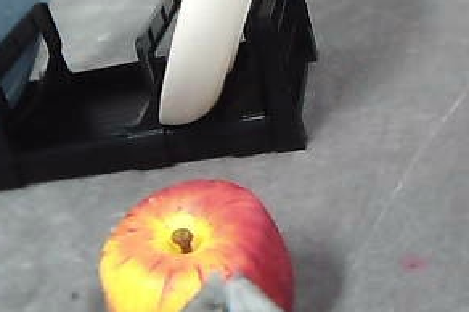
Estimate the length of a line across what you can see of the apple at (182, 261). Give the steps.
Physical size ≈ 6.6 cm
Endpoints: (101, 284), (281, 235)
Size in pixels = √((281 - 101)² + (284 - 235)²) = 187 px
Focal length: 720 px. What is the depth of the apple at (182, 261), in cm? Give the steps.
Depth = focal length × physical size / size in pixels = 720 × 6.6 / 187 = 25.4 cm
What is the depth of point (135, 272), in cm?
24.9
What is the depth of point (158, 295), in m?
0.24
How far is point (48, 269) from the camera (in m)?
0.37
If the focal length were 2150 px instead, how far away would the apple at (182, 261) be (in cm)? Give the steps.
Depth = focal length × physical size / size in pixels = 2150 × 6.6 / 187 = 75.9 cm
